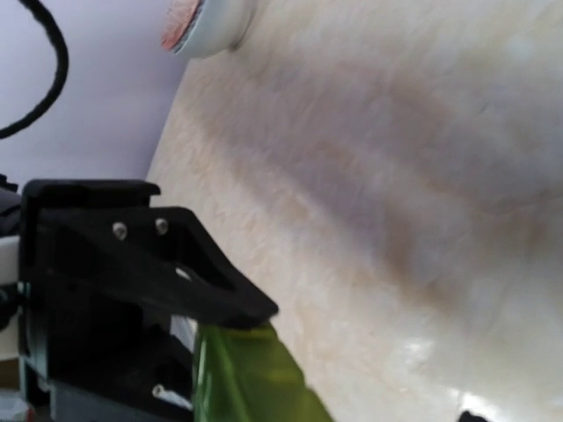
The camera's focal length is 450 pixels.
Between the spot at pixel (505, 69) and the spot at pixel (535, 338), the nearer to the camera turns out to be the spot at pixel (535, 338).
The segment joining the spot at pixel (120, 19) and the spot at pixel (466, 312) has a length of 65.0 centimeters.
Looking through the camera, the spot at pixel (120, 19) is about 64.1 centimeters away.
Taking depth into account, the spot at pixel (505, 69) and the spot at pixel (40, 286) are 23.3 centimeters apart.
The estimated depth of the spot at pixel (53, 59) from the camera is 62.3 centimeters.
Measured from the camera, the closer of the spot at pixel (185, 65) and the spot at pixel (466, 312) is the spot at pixel (466, 312).
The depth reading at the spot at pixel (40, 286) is 15.2 centimeters.
